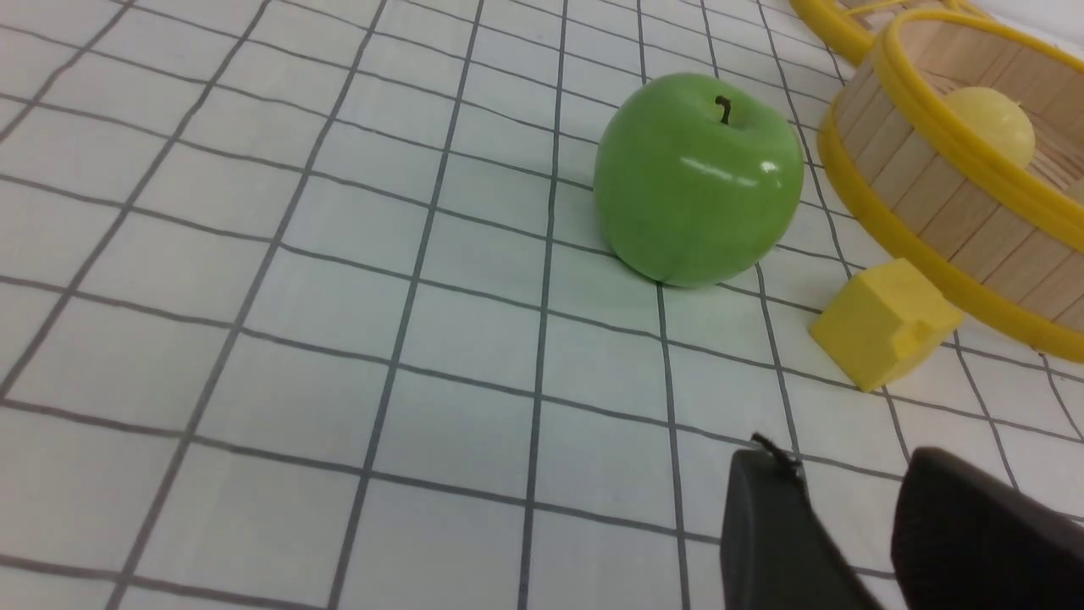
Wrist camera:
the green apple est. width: 7.6 cm
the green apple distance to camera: 26.3 cm
